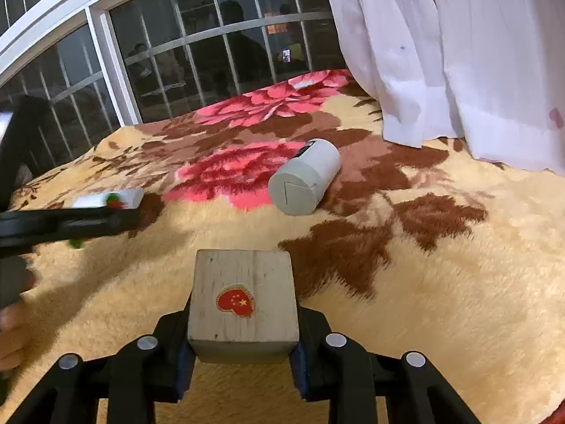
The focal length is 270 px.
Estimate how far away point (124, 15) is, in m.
0.553
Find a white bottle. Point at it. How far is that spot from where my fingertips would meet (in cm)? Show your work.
Where the fingertips would meet: at (244, 300), depth: about 12.9 cm
White bottle: at (300, 184), depth: about 22.8 cm
Ahead = object depth - fingertip depth = 22.8 - 12.9 = 9.9 cm
Right of the fingertips: about 4.8 cm
Down from the fingertips: about -7.3 cm
Total distance = sqrt(ahead^2 + right^2 + down^2) = sqrt(9.9^2 + 4.8^2 + (-7.3)^2) = 13.2 cm
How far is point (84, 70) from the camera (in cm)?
65.5
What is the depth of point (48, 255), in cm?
29.8
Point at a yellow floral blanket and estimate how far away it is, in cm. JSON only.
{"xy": [436, 251], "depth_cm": 14.2}
